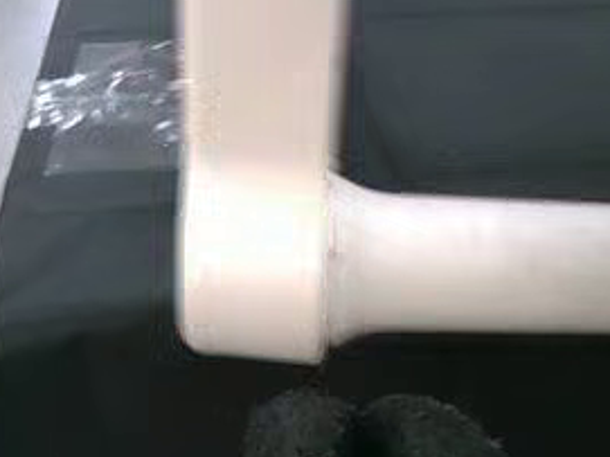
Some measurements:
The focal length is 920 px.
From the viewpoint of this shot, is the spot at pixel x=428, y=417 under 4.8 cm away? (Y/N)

N

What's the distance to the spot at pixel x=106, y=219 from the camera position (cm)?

33.9 cm

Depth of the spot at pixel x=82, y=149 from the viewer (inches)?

15.3 in

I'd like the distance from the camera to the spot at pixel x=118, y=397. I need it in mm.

286 mm

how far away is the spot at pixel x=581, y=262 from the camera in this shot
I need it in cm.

26.1 cm

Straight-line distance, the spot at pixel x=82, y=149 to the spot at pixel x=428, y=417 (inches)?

12.8 in

